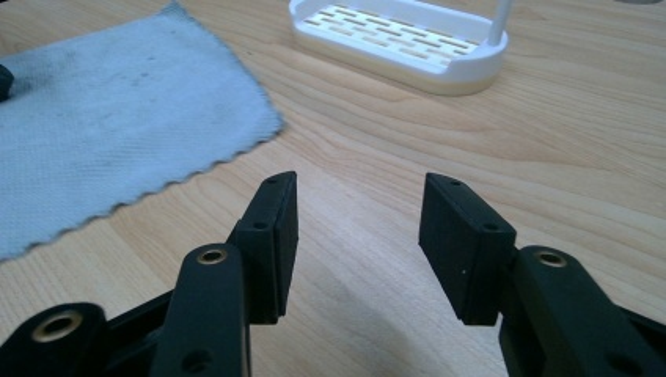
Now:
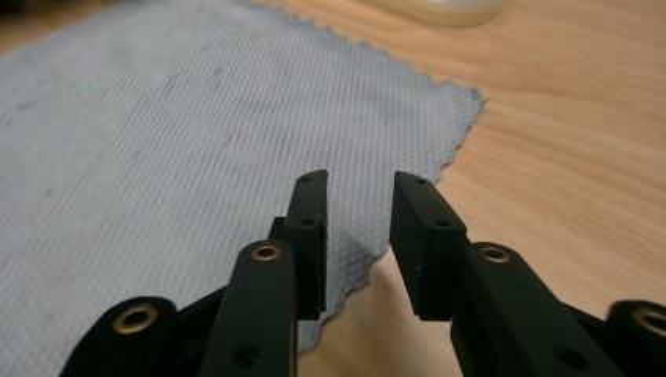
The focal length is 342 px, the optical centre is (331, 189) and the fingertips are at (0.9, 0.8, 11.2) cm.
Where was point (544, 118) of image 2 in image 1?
[546, 188]
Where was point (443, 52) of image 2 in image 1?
[444, 122]
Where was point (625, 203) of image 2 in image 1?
[636, 279]
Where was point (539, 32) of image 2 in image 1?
[536, 97]
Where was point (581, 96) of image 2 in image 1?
[582, 164]
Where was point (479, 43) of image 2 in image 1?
[479, 111]
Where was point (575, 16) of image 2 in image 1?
[570, 80]
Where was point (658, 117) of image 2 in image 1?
[661, 184]
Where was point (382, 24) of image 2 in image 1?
[384, 94]
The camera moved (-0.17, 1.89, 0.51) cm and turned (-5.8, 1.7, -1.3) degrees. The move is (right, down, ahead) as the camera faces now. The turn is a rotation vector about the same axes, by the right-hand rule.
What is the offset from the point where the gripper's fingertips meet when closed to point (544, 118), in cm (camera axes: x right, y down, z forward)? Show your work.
Match in image 1: (546, 188)
Lens distortion: small
Without the rotation = (546, 188) rotated by (5.8, -1.7, 1.3) degrees = (533, 158)
Disparity in y = 158 - 118 = 40 px
Pixels from centre = 158 - 189 = -31 px
Depth = (focal length · move down - pixels from centre · move ahead) / disparity = (342 · 1.89 - (-31) · 0.51) / 40 = (646.38 - (-15.81)) / 40 = 662.19 / 40 = 16.6 cm
Right of the camera = (x - centre x) · depth / focal length = (544 - 331) · 16.6 / 342 = 10.3 cm
Down from the camera = (y - centre y) · depth / focal length = (118 - 189) · 16.6 / 342 = -3.4 cm
From the fingertips = (right, down, depth) - fingertips = (10.3, -3.4, 16.6) - (0.9, 0.8, 11.2) = (9.4, -4.2, 5.4) cm
Between the fingers? no
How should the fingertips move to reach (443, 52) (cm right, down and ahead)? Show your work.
Match in image 1: (444, 122)
Lens distortion: small
Without the rotation = (444, 122) rotated by (5.8, -1.7, 1.3) degrees = (437, 89)
Disparity in y = 89 - 52 = 37 px
Pixels from centre = 89 - 189 = -100 px
Depth = (focal length · move down - pixels from centre · move ahead) / disparity = (342 · 1.89 - (-100) · 0.51) / 37 = (646.38 - (-51)) / 37 = 697.38 / 37 = 18.8 cm
Right of the camera = (x - centre x) · depth / focal length = (443 - 331) · 18.8 / 342 = 6.2 cm
Down from the camera = (y - centre y) · depth / focal length = (52 - 189) · 18.8 / 342 = -7.5 cm
From the fingertips = (right, down, depth) - fingertips = (6.2, -7.5, 18.8) - (0.9, 0.8, 11.2) = (5.3, -8.3, 7.6) cm
Between the fingers? no
